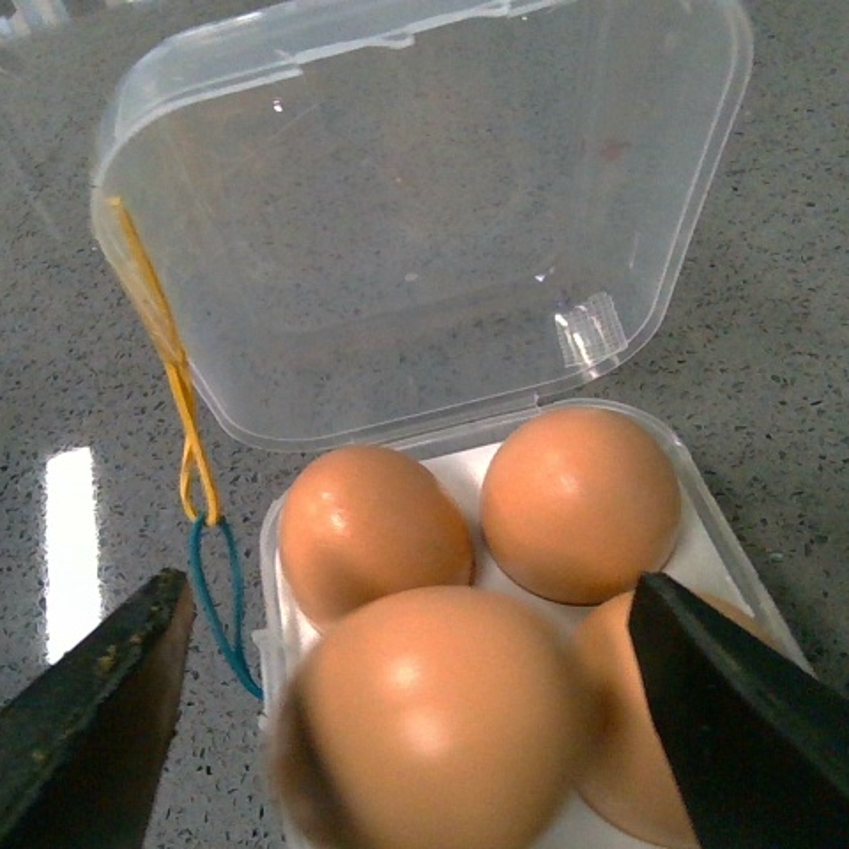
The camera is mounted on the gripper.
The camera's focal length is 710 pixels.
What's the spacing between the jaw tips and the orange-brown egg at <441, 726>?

1.9 cm.

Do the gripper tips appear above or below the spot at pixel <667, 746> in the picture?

Above.

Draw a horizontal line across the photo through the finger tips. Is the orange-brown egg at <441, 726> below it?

Yes.

